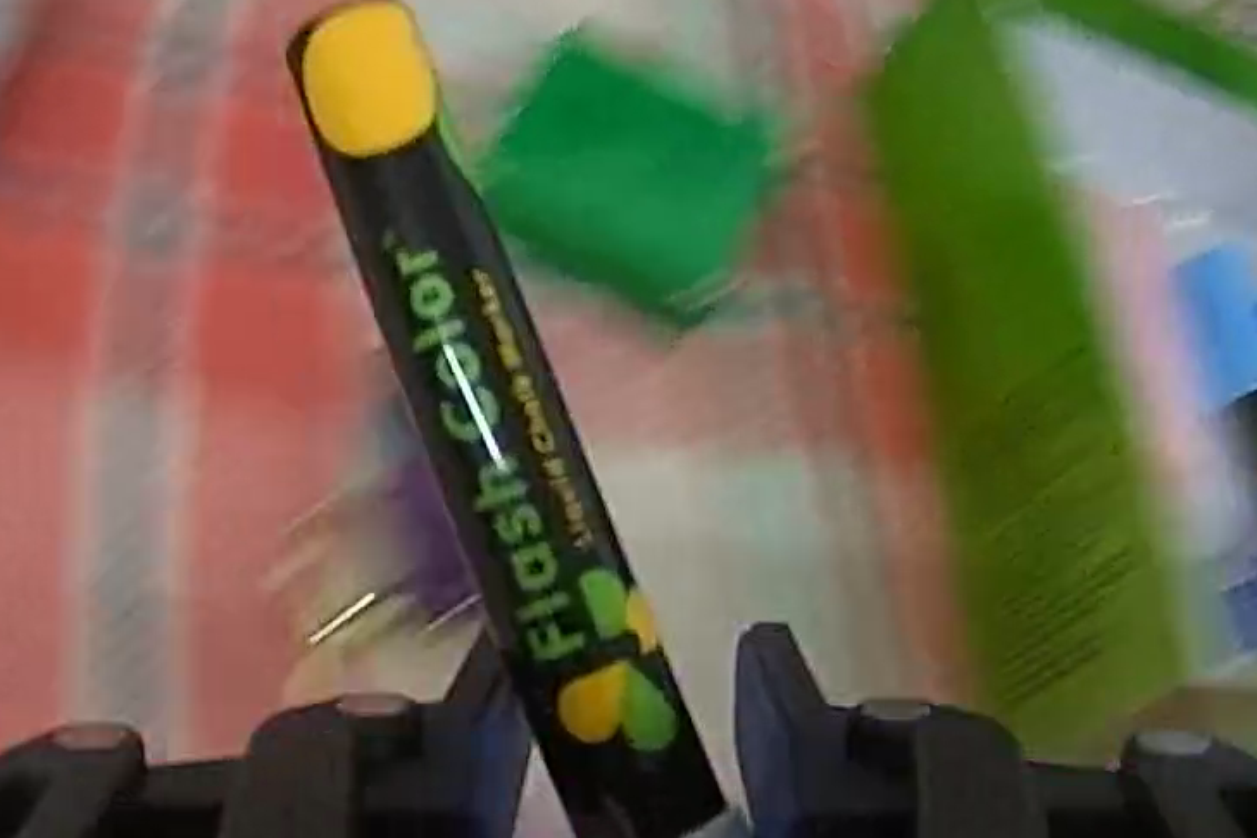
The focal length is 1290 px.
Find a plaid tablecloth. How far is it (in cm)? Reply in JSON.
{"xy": [95, 295], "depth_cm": 23.4}
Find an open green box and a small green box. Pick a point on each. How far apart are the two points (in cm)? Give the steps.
Open green box: pixel (1026, 347), depth ≈ 26.6 cm
Small green box: pixel (630, 183), depth ≈ 27.7 cm
Offset across the image ≈ 9.2 cm
Depth offset = 27.7 - 26.6 = 1.1 cm
Total distance = √(offset across the image² + depth offset²) = √(9.2² + 1.1²) = 9.3 cm
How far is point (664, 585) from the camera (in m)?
0.245
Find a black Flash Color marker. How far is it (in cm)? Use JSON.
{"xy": [475, 416], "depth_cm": 12.6}
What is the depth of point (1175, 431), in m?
0.286
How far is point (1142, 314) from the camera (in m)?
0.303
